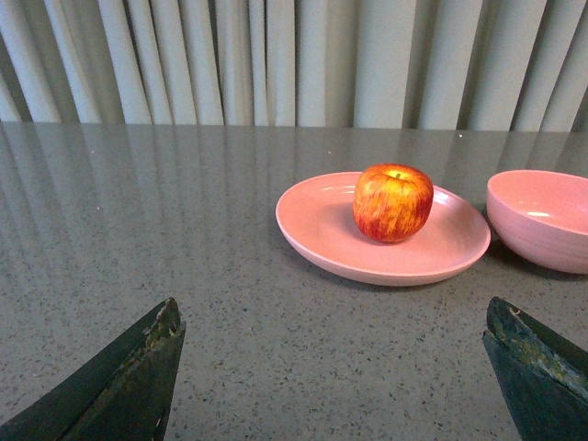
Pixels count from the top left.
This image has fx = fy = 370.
**Relative to the apple, does the gripper go away from or toward it when sliding slightly left in the camera's view?**
away from

**To find the apple in a copy of this photo rotated 180 degrees, should you look on the left or right?**
left

